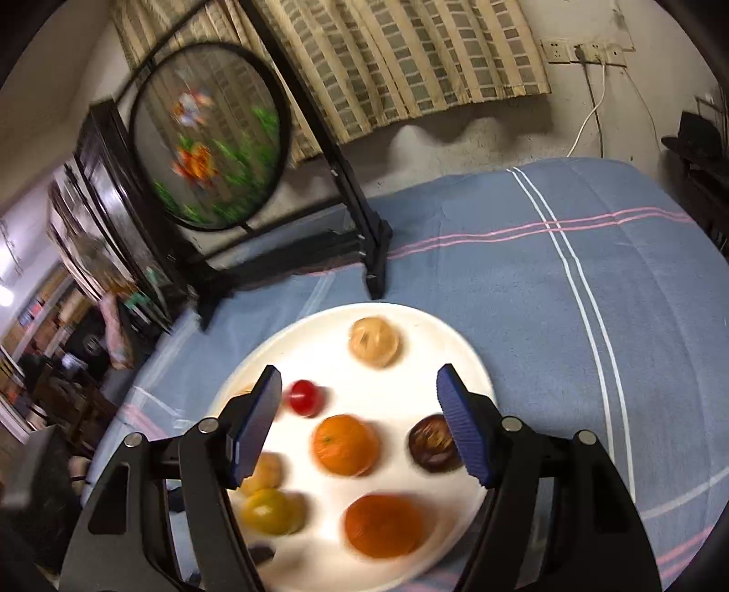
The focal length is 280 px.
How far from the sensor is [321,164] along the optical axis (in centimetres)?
94.9

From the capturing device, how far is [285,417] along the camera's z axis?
9.34 inches

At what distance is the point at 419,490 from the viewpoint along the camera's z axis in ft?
0.476

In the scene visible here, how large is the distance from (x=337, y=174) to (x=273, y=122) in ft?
0.347

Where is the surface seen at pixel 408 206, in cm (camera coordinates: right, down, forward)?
(7.6, -14.9, 43.7)

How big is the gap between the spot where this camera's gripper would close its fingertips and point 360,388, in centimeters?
10.8

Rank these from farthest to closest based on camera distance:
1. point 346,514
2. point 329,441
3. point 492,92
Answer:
point 492,92, point 329,441, point 346,514

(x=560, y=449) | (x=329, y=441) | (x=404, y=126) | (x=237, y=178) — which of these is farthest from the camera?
(x=404, y=126)

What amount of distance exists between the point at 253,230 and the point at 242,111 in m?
0.177

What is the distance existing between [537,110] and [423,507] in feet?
3.283

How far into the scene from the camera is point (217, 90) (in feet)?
0.792

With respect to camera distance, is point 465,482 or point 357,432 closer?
point 465,482

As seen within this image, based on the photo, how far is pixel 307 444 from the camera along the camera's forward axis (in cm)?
20.7

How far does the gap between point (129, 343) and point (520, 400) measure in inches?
86.05

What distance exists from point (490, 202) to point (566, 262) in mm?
158

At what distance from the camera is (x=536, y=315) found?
197mm

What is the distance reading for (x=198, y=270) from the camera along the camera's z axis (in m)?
0.464

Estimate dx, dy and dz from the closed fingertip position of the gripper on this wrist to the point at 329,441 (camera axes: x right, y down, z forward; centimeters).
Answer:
(-2.2, 5.5, 3.2)

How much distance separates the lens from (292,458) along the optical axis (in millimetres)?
202

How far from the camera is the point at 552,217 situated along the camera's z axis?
0.258 metres

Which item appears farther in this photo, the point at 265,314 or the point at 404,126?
the point at 404,126

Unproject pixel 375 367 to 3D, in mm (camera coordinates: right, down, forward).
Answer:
(12, 58, 229)

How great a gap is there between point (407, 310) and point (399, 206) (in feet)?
0.890

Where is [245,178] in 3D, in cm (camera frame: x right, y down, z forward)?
(-15.5, -16.0, 32.8)

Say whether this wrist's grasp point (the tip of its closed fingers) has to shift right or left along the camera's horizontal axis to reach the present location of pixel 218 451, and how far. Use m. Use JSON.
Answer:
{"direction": "left", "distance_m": 0.044}

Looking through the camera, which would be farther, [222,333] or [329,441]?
[222,333]

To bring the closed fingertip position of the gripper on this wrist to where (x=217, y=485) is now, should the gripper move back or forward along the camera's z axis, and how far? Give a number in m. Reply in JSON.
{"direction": "back", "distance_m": 0.080}
